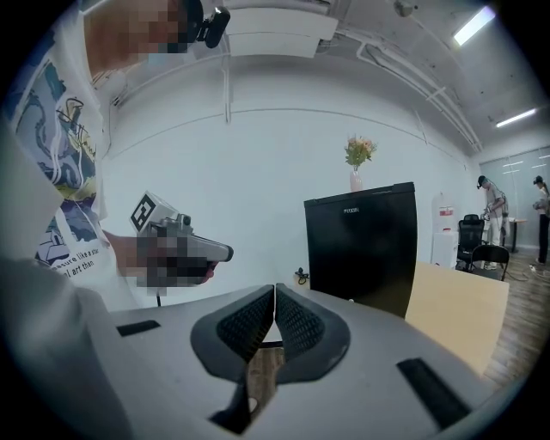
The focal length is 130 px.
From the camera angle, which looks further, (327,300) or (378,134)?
(378,134)

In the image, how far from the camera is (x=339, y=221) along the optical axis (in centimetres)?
44.6

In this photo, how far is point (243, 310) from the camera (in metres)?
0.07

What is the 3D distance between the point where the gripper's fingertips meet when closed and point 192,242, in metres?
0.12

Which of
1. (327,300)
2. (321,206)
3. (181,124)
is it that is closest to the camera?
(327,300)

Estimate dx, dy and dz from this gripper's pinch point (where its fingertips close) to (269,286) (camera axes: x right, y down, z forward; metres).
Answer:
(0.002, 0.006, 0.001)

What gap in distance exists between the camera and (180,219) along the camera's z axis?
20.5 centimetres

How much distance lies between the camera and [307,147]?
37.68 inches

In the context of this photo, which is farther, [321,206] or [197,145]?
[197,145]

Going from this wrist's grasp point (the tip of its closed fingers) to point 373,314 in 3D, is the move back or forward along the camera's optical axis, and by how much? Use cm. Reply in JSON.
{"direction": "back", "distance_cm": 5.7}

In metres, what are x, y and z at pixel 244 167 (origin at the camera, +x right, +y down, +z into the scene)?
(-0.235, -0.401, 0.926)

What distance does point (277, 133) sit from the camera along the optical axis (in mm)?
946

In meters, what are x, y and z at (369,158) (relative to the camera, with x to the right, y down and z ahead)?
(0.461, -0.304, 0.524)

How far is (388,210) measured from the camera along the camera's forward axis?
0.32 metres

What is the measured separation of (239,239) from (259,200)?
316 mm

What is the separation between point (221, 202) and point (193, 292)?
75.7 centimetres

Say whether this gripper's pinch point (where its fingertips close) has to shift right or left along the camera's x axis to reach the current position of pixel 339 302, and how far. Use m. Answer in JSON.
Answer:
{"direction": "right", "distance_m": 0.046}

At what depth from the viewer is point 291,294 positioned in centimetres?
8.9

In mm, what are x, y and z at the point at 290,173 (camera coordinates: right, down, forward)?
(116, -356, 945)

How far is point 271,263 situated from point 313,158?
871 millimetres

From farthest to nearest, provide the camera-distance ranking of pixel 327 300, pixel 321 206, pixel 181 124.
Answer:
1. pixel 181 124
2. pixel 321 206
3. pixel 327 300

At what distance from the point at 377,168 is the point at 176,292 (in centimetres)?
209.2

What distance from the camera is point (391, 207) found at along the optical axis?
1.027ft

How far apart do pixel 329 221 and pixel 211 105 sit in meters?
1.41

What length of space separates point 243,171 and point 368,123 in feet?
4.48

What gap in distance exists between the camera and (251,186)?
0.93 m

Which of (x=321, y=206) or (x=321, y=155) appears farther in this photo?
(x=321, y=155)
